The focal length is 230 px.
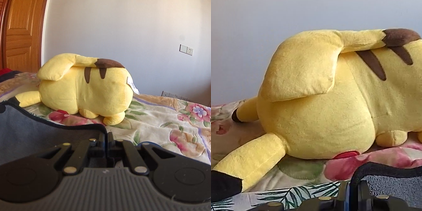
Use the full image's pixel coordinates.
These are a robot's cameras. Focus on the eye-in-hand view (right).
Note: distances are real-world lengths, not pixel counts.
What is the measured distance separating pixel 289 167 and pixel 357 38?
0.820 feet

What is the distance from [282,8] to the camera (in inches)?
50.34

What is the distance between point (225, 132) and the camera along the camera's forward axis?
545 mm

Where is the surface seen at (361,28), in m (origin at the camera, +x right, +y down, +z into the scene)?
(0.251, -0.464, 1.317)

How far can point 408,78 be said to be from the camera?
15.01 inches

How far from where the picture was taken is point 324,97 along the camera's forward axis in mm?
371

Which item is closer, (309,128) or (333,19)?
(309,128)

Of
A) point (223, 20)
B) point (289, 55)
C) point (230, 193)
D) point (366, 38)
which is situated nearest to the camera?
point (230, 193)

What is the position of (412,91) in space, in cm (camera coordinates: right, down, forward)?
(16.6, -2.7, 38.1)

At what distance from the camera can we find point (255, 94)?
1.485 meters

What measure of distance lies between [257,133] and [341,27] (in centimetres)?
99.4

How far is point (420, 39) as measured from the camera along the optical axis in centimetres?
42.5

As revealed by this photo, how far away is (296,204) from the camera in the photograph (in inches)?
11.39

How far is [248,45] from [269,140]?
1.140 meters

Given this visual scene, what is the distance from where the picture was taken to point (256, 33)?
133.7 cm

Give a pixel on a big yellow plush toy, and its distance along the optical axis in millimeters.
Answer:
(353, 101), 382 millimeters

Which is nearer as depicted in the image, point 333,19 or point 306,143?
point 306,143

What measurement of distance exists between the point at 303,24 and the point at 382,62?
102.3cm
